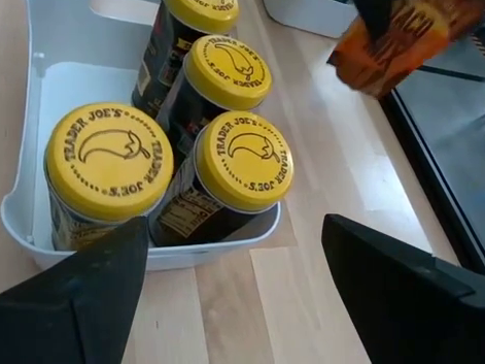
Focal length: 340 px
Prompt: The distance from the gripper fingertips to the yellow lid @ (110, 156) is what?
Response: Distance is 5.7 centimetres.

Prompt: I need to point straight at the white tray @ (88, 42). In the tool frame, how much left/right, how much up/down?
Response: The gripper should go 10.2 centimetres left and 6.3 centimetres up.

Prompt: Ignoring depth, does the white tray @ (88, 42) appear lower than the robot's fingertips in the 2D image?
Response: No.

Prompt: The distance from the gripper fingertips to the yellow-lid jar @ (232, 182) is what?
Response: Distance is 3.9 centimetres.

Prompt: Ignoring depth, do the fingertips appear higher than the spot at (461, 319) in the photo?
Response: Yes.

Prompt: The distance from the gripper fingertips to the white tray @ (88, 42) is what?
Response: Distance is 22.8 centimetres.

